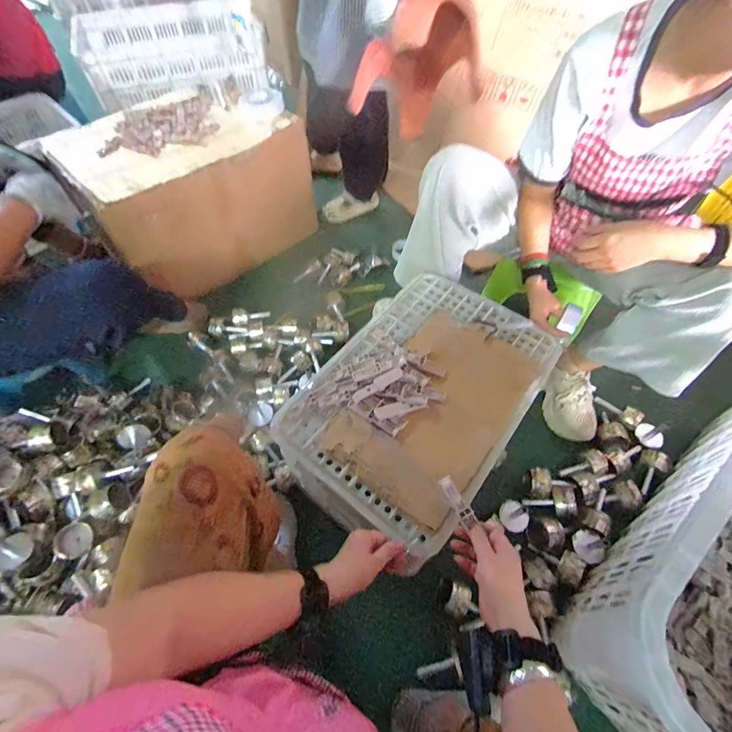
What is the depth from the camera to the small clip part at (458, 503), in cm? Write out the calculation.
Opposite edges: (444, 477), (472, 528)
Physical size parallel to the image plane ≈ 8.2 cm
Apparent size = √((472 - 444)² + (528 - 477)²) = 58 px
Focal length ≈ 370 px
Distance from the camera = focal length × physical size / apparent size = 370 × 8.2 / 58 = 52.3 cm
